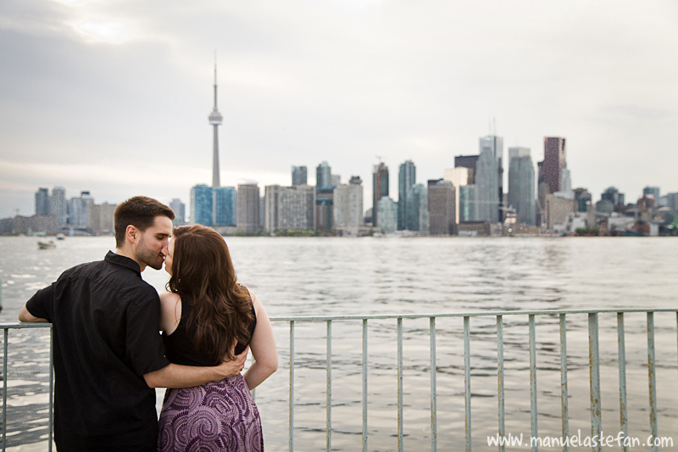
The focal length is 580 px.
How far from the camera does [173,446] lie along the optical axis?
2.74 meters

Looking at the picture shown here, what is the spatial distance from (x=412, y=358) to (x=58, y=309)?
42.4 feet

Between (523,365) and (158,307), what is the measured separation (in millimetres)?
12968

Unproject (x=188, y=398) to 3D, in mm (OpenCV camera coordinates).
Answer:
(-715, 818, 2762)

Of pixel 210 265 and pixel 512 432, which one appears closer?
pixel 210 265

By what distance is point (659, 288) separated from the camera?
3931 cm

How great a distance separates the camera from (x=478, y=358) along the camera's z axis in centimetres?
1491

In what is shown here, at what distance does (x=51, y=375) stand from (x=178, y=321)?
5.76 feet

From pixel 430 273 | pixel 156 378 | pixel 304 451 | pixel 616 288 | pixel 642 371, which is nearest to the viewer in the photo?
pixel 156 378

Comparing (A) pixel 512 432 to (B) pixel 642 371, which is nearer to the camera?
(A) pixel 512 432

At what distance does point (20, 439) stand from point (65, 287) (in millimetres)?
7702

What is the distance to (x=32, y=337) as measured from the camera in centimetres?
1880

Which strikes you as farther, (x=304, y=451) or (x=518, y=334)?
(x=518, y=334)

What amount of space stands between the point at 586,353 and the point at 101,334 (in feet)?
51.8

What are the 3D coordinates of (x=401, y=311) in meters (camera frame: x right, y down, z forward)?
(2.73, 3.75, 25.47)

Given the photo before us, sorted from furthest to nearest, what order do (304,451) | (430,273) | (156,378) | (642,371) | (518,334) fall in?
(430,273) > (518,334) > (642,371) > (304,451) > (156,378)

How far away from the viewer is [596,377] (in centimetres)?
419

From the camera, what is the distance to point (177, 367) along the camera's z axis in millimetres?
2672

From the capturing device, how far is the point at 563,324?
398 centimetres

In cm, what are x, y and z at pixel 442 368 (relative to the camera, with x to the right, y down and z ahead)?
(250, 343, 1398)

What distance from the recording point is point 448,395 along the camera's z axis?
11.2 metres

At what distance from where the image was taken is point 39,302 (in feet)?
9.46

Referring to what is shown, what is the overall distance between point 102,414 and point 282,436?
22.2ft
